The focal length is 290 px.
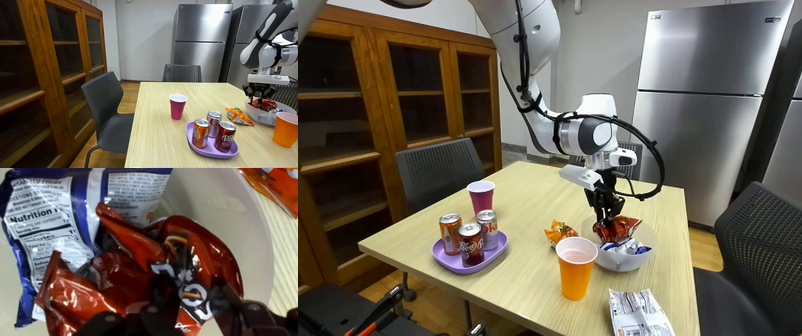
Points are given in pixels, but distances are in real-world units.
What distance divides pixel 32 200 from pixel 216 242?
0.380ft

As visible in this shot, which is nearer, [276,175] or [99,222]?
[99,222]

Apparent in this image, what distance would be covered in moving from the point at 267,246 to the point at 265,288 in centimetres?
2.9

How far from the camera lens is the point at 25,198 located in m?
0.180

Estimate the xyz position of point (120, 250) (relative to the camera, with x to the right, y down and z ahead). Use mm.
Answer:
(-17, -1, 170)

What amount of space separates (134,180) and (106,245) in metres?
0.044

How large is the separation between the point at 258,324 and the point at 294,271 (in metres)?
0.164

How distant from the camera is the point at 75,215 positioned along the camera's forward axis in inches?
6.99

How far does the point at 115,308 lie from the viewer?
5.99 inches

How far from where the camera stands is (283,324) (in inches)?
4.72

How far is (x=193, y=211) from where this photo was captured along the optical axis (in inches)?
9.25

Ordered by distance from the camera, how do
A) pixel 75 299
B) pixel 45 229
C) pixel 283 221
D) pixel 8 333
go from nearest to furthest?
pixel 75 299, pixel 45 229, pixel 8 333, pixel 283 221

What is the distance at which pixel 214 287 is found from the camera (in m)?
0.151

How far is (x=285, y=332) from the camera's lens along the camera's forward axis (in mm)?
99

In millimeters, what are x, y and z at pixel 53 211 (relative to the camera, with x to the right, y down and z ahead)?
(-61, -26, 182)

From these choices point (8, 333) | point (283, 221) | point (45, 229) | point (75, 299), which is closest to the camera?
point (75, 299)

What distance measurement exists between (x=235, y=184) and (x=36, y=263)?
0.470 ft

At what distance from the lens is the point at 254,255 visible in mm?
176

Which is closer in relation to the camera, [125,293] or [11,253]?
[125,293]

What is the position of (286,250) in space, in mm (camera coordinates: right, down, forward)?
(114, -1, 245)

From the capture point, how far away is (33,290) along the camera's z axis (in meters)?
0.208

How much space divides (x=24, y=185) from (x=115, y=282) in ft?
0.281

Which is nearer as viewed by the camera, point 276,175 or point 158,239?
point 158,239
